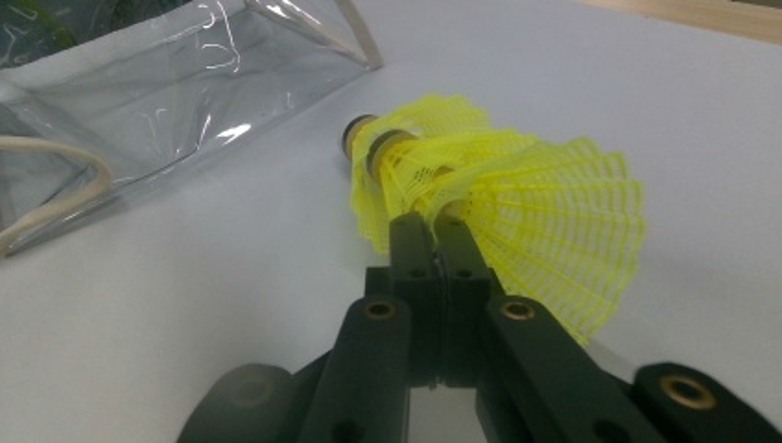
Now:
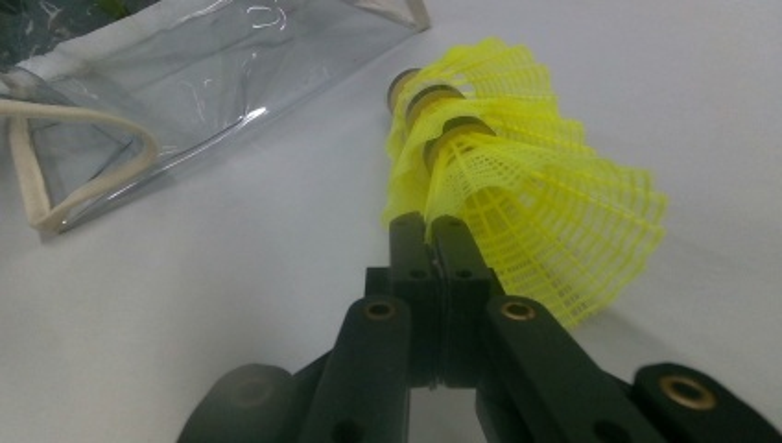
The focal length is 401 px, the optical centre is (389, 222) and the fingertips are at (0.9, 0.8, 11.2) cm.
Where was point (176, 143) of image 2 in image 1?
[130, 170]
